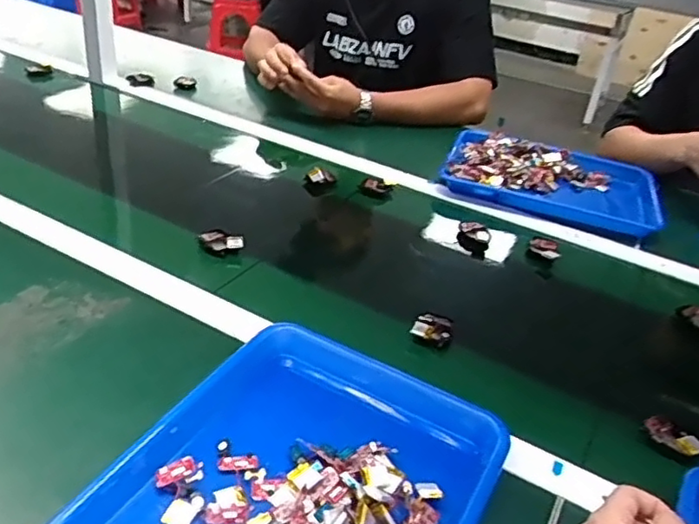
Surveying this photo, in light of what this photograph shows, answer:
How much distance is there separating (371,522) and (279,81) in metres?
0.741

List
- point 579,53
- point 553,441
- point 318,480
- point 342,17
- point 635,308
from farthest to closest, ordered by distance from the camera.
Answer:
point 579,53, point 342,17, point 635,308, point 553,441, point 318,480

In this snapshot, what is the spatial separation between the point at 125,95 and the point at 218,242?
1.771ft

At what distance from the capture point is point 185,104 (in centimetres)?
107.5

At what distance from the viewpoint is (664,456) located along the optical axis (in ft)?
1.794

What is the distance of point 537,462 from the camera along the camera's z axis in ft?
1.744

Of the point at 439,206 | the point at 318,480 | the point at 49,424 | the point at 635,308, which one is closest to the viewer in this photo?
the point at 318,480

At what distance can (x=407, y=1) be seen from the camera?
1.028 meters

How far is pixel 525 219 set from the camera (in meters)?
0.823

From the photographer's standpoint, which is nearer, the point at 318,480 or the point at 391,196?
the point at 318,480

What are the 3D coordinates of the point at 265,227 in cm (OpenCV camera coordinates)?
(-17.4, -7.1, 131.5)

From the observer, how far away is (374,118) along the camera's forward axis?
3.284 feet

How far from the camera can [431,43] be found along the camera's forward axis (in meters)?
1.040

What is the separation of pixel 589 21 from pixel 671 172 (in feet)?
1.768

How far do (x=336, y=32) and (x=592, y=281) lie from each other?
68.4 centimetres

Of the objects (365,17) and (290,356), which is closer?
(290,356)

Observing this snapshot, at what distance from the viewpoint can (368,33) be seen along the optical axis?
3.608 feet

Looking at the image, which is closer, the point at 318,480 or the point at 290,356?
the point at 318,480

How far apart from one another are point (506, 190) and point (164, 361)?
18.88 inches

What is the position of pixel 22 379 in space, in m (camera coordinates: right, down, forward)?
(-0.287, 0.103, 0.553)

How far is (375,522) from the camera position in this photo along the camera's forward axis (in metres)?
0.451

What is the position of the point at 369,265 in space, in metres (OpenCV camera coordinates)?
(0.043, 0.008, 1.328)

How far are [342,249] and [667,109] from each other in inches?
27.06
